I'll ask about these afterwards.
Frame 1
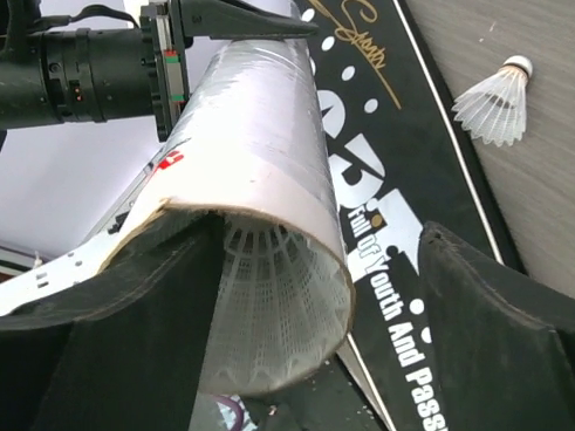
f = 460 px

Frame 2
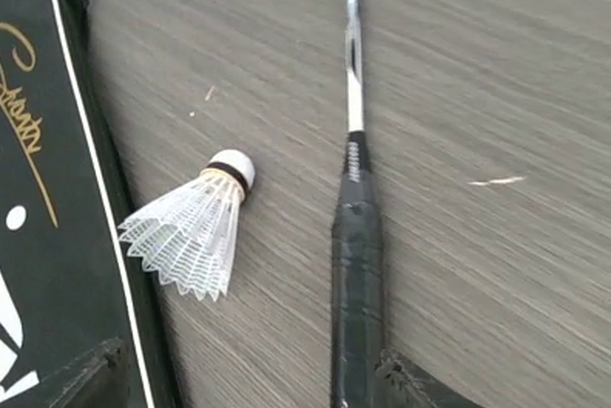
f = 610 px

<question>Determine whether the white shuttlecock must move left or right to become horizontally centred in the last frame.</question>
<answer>right</answer>
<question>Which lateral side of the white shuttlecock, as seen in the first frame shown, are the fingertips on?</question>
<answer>left</answer>
